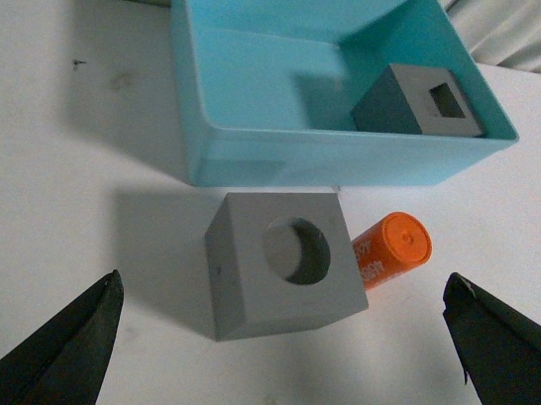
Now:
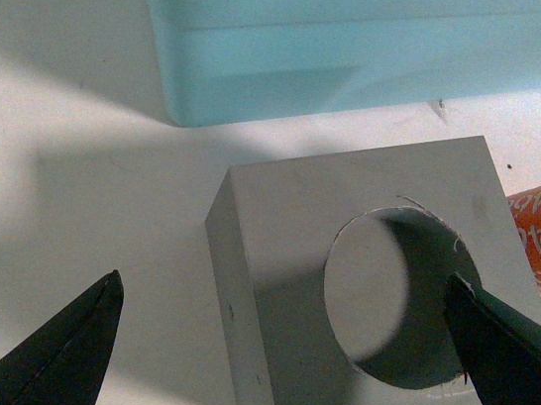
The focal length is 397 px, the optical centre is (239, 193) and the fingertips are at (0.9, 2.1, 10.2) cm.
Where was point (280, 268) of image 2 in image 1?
[247, 233]
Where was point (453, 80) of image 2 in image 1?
[338, 175]
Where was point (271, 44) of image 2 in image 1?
[248, 148]
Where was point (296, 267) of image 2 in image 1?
[253, 235]
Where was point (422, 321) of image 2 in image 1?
[307, 267]
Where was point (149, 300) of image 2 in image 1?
[170, 273]
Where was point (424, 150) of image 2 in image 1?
[309, 196]
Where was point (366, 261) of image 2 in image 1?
[283, 242]
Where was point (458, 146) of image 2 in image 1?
[325, 196]
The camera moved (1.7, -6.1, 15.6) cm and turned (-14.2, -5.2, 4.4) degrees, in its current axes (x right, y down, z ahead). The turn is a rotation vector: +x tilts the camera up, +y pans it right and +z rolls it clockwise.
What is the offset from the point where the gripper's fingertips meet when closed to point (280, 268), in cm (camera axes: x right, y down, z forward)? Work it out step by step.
Same point in image 1: (247, 233)
Lens distortion: small
Corrected for the turn = (247, 233) rotated by (14.2, 5.2, -4.4) degrees = (283, 132)
Shift in y = 132 − 268 = -136 px
Pixels from centre = 132 − 193 = -61 px
Depth = (focal length × move down − pixels from centre × move ahead) ÷ shift = (397 × (-6.1) − (-61) × 15.6) ÷ (-136) = (-2421.7 − (-951.6)) ÷ (-136) = -1470.1 ÷ (-136) = 10.8 cm
Right of the camera = (x − centre x) × depth ÷ focal length = (280 − 239) × 10.8 ÷ 397 = 1.1 cm
Down from the camera = (y − centre y) × depth ÷ focal length = (268 − 193) × 10.8 ÷ 397 = 2.0 cm
Offset = (right, down, depth) − fingertips = (1.1, 2.0, 10.8) − (0.9, 2.1, 10.2) = (0.2, -0.1, 0.6) cm
Between the fingers? maybe
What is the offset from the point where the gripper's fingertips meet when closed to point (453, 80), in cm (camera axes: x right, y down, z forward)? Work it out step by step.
Same point in image 1: (338, 175)
Lens distortion: small
Corrected for the turn = (338, 175) rotated by (14.2, 5.2, -4.4) degrees = (377, 61)
Shift in x = 377 − 453 = -76 px
Pixels from centre = 377 − 239 = 138 px
Depth = (focal length × move right − pixels from centre × move ahead) ÷ shift = (397 × 1.7 − 138 × 15.6) ÷ (-76) = (674.9 − 2152.8) ÷ (-76) = -1477.9 ÷ (-76) = 19.4 cm
Right of the camera = (x − centre x) × depth ÷ focal length = (453 − 239) × 19.4 ÷ 397 = 10.5 cm
Down from the camera = (y − centre y) × depth ÷ focal length = (80 − 193) × 19.4 ÷ 397 = -5.5 cm
Offset = (right, down, depth) − fingertips = (10.5, -5.5, 19.4) − (0.9, 2.1, 10.2) = (9.6, -7.6, 9.2) cm
Between the fingers? no
